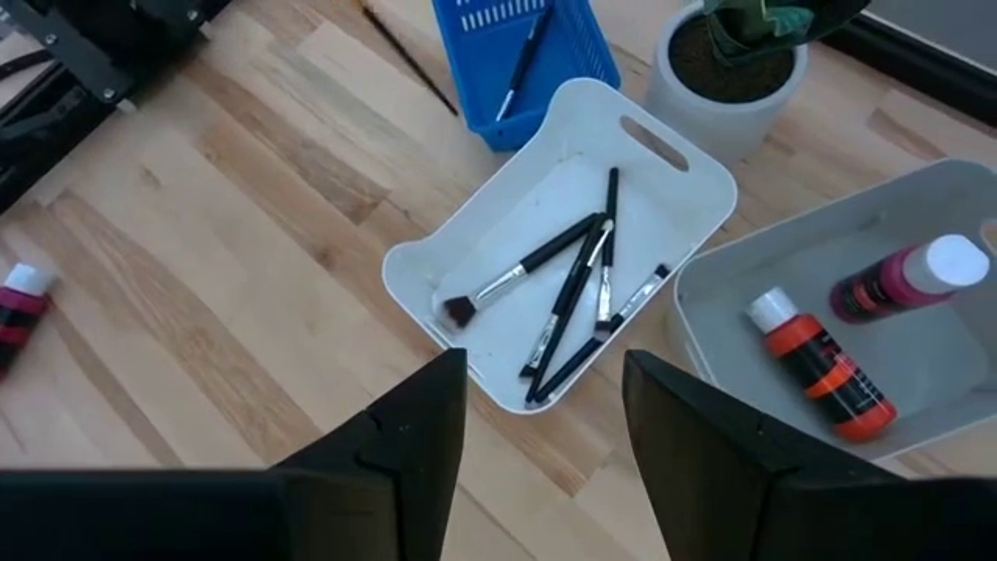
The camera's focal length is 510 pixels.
**If the camera panned right, would the red bottle located at (846, 396)'s distance from the centre of the view grow?**
no

**If a hook dragged the pink bottle located at (915, 279) horizontally until it reached the nearer side edge of the picture, would it move left or right?**
right

**Does the red bottle located at (846, 396) fall inside the right half of the frame?**
yes

